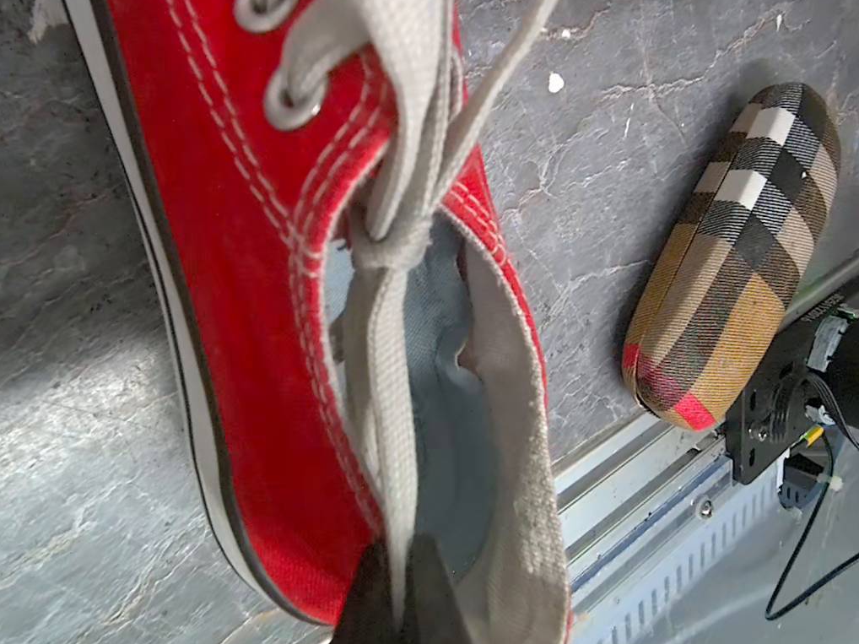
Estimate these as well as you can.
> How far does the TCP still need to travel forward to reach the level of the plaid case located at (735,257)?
Around 15.1 cm to go.
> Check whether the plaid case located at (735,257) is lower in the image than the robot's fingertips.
No.
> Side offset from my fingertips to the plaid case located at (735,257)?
Roughly 14.2 cm right.
